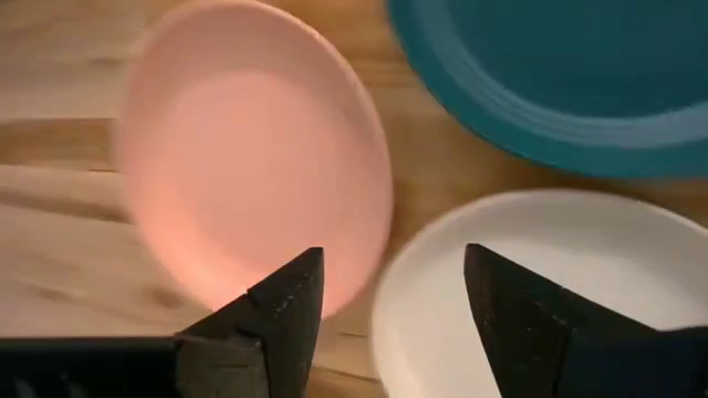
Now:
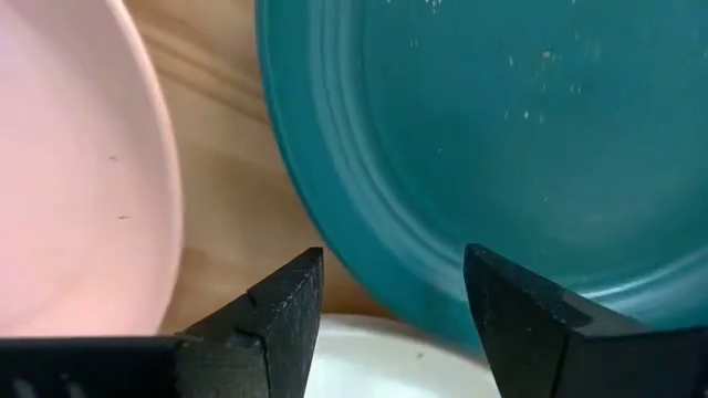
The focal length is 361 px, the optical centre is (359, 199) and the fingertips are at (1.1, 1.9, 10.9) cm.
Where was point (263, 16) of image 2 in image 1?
[390, 20]
